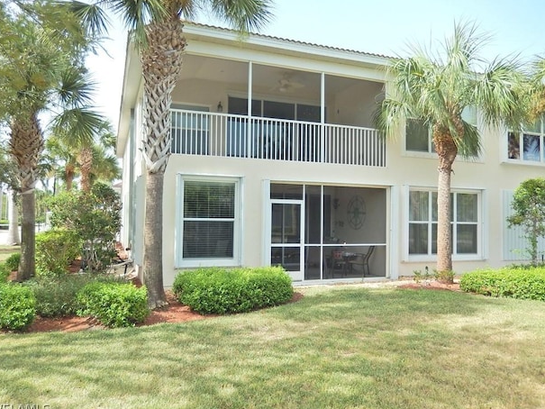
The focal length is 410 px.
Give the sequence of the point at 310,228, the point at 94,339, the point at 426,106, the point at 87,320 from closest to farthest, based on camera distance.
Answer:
the point at 94,339 → the point at 87,320 → the point at 426,106 → the point at 310,228

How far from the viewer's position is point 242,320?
7125mm

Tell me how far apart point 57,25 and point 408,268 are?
35.6ft

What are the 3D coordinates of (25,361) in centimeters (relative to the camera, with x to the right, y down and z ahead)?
(-305, 194, 503)

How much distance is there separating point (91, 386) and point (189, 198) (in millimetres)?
6209

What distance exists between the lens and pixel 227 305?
7.66 m

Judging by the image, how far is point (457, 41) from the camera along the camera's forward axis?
1030cm

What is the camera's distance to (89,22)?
782cm

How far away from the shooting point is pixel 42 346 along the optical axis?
18.6ft

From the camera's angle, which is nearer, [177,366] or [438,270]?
[177,366]

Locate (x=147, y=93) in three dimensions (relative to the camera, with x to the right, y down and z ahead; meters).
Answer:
(-2.48, -2.21, 8.06)

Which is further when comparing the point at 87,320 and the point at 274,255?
the point at 274,255

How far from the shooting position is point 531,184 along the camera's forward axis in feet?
38.0

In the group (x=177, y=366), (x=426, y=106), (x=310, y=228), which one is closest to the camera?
(x=177, y=366)

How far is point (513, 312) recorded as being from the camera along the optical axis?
7.96 metres

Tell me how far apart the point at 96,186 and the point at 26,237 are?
6.48m

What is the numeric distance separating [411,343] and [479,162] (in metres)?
9.60

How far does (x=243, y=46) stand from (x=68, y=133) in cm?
496

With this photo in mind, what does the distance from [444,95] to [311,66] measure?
362 cm

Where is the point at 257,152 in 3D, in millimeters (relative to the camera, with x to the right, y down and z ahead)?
(-413, -1393, 10979)

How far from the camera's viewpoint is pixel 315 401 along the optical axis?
13.3 feet

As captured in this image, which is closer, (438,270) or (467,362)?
(467,362)

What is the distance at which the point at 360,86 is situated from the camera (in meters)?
13.8
